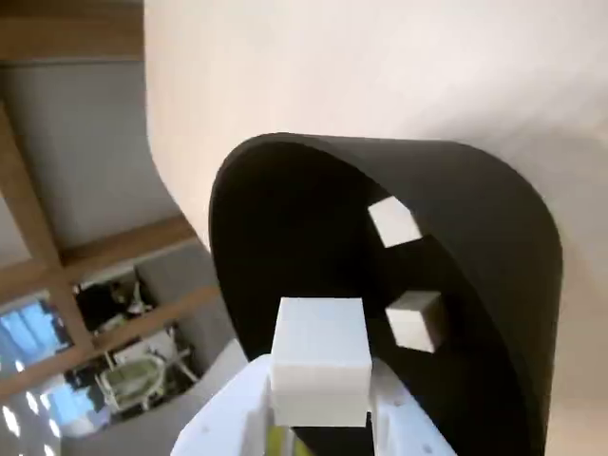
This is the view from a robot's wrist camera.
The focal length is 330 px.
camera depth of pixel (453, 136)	13.8 cm
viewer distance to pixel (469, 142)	13.3 cm
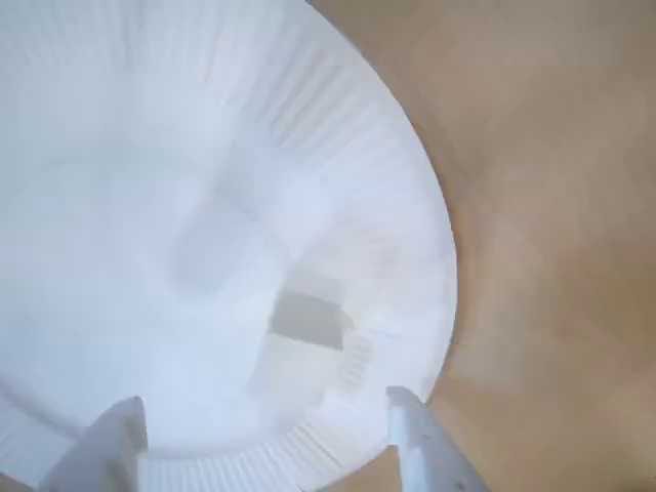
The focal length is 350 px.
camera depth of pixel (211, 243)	10.9 cm
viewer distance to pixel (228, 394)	13.4 cm
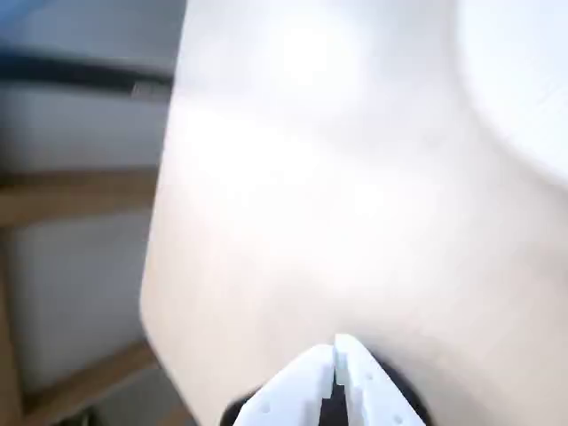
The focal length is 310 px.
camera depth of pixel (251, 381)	27.8 cm
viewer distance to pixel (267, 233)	23.7 cm
